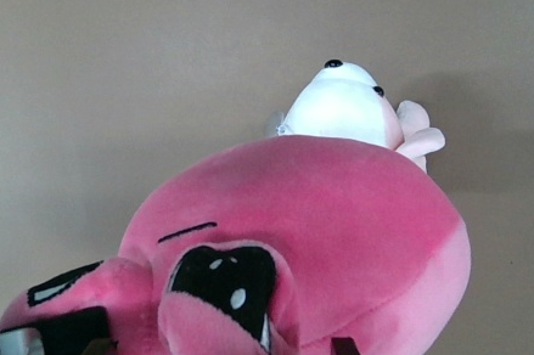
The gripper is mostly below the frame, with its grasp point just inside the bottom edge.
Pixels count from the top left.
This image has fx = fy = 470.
jaw alignment to the pink toy near (x=292, y=242): 2.5 centimeters right / 3.7 centimeters up
axial distance tip to the pink toy near (x=292, y=242): 1.3 centimeters
